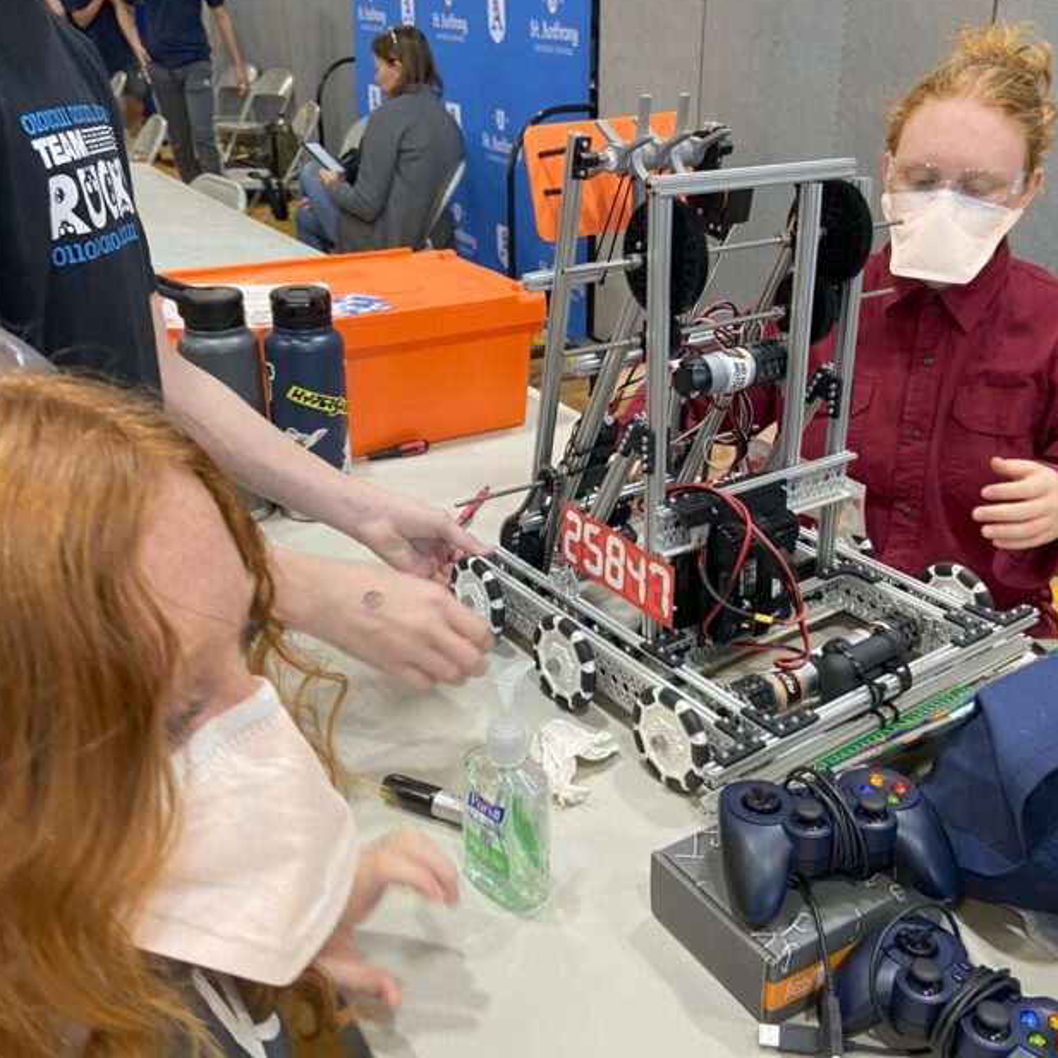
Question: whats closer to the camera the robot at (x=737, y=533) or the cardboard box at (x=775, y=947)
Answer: The cardboard box

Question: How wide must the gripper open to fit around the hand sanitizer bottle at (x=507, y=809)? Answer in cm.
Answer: ~5.3 centimetres

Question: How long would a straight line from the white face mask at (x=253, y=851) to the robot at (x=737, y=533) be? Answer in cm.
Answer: ~50.1 centimetres

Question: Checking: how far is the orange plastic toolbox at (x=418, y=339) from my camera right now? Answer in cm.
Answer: ~165.5 centimetres

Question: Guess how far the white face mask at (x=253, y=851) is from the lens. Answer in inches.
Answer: ~31.2 inches

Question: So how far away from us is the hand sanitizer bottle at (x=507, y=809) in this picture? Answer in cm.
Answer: ~96.9 centimetres

